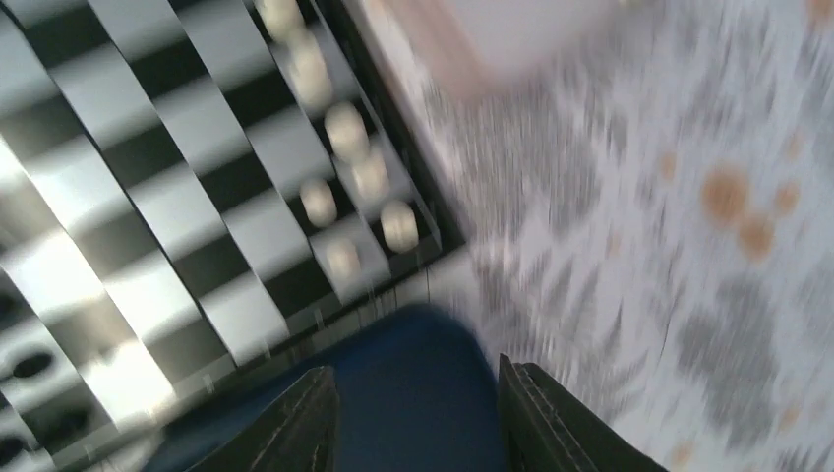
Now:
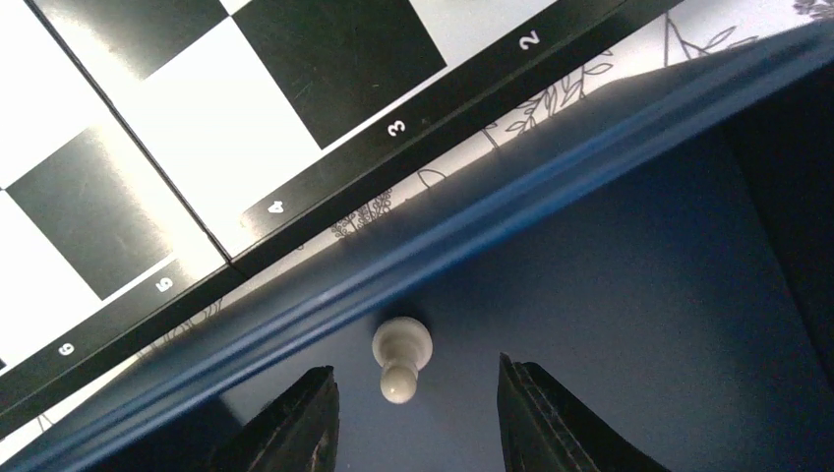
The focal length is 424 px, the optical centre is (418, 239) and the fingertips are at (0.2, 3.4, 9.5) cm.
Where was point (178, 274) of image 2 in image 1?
[213, 372]
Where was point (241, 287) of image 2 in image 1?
[237, 378]
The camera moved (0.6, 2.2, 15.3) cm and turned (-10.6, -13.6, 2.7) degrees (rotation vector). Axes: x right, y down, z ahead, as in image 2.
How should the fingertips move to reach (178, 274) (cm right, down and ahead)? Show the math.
Same point in image 1: (213, 372)
Lens distortion: small
With the camera's turn undone = (213, 372) rotated by (10.6, 13.6, -2.7) degrees = (336, 289)
Shift in x = 336 − 178 = 158 px
Pixels from centre = 336 − 418 = -82 px
Depth = (focal length × move right − pixels from centre × move ahead) / shift = (424 × 0.6 − (-82) × 15.3) / 158 = (254.4 − (-1254.6)) / 158 = 1509 / 158 = 9.6 cm
Right of the camera = (x − centre x) × depth / focal length = (178 − 418) × 9.6 / 424 = -5.4 cm
Down from the camera = (y − centre y) × depth / focal length = (274 − 239) × 9.6 / 424 = 0.8 cm
From the fingertips = (right, down, depth) − fingertips = (-5.4, 0.8, 9.6) − (0.2, 3.4, 9.5) = (-5.6, -2.6, 0.1) cm
Would the fingertips close on that exact spot? no
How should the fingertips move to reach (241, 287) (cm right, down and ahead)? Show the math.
Same point in image 1: (237, 378)
Lens distortion: small
With the camera's turn undone = (237, 378) rotated by (10.6, 13.6, -2.7) degrees = (356, 294)
Shift in x = 356 − 241 = 115 px
Pixels from centre = 356 − 418 = -62 px
Depth = (focal length × move right − pixels from centre × move ahead) / shift = (424 × 0.6 − (-62) × 15.3) / 115 = (254.4 − (-948.6)) / 115 = 1203 / 115 = 10.5 cm
Right of the camera = (x − centre x) × depth / focal length = (241 − 418) × 10.5 / 424 = -4.4 cm
Down from the camera = (y − centre y) × depth / focal length = (287 − 239) × 10.5 / 424 = 1.2 cm
From the fingertips = (right, down, depth) − fingertips = (-4.4, 1.2, 10.5) − (0.2, 3.4, 9.5) = (-4.6, -2.2, 1.0) cm
Would the fingertips close on that exact spot? no
